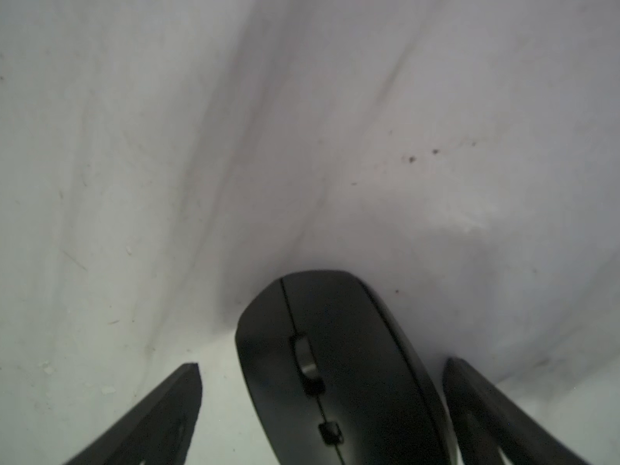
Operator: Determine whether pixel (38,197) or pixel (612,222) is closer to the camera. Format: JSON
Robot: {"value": "pixel (612,222)"}
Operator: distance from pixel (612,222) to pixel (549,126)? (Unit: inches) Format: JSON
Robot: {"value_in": 1.3}
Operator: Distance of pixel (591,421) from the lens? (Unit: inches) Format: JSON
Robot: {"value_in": 3.5}
